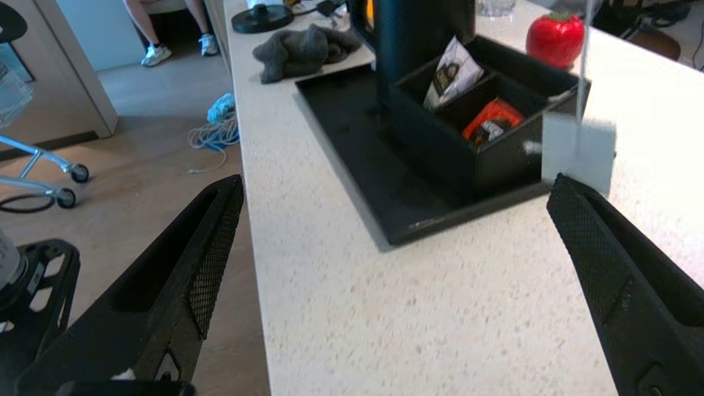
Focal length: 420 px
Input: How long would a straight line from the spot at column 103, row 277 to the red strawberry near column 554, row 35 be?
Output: Around 1641 millimetres
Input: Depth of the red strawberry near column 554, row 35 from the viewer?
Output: Around 548 millimetres
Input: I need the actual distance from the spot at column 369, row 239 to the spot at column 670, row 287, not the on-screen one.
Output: Around 300 millimetres
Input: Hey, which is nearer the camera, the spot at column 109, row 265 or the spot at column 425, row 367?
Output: The spot at column 425, row 367
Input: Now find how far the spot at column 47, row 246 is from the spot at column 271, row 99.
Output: Around 356 millimetres
